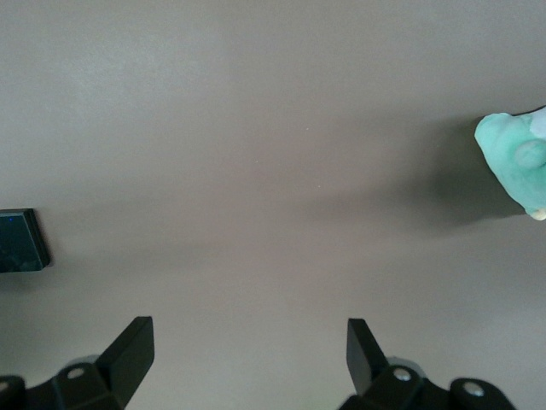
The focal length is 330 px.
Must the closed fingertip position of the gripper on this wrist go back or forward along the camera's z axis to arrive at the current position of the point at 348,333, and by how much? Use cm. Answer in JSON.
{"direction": "back", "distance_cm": 2.0}

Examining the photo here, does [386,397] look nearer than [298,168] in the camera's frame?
Yes

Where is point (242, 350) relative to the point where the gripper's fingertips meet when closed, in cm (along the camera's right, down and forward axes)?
(-3.7, 15.4, 32.5)

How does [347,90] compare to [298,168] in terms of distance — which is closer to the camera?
[347,90]

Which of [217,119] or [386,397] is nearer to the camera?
[386,397]

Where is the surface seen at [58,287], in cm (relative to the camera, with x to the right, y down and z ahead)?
(-30.4, 11.4, 45.9)

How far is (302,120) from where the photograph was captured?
14.48 inches

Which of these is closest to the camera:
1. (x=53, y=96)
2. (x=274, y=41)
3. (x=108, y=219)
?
(x=274, y=41)

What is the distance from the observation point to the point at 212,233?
0.421 meters

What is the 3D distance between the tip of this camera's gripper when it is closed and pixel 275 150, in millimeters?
251

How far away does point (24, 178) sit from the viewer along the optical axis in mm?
404

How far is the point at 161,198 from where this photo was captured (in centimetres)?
40.7

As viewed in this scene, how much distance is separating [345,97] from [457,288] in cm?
29.4

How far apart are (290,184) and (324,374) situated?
0.306 m

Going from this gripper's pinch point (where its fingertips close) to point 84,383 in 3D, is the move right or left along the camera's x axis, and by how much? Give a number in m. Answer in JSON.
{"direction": "left", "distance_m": 0.048}

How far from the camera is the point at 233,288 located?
450 millimetres

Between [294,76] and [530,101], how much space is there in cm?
25.5

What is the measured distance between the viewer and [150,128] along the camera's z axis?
377 mm

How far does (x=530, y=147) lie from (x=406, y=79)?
13.4 cm

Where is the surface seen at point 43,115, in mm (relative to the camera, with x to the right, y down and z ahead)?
(-266, -104, 375)

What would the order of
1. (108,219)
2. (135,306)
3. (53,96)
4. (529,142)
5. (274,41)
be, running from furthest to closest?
(135,306), (108,219), (53,96), (274,41), (529,142)

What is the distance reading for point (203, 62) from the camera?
35.0cm

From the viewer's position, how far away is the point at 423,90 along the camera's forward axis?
1.156 ft

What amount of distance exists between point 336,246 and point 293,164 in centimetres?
12.1

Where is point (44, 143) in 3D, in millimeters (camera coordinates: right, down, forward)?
(-272, -75, 387)

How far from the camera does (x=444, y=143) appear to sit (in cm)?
37.2

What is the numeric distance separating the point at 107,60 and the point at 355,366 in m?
0.378
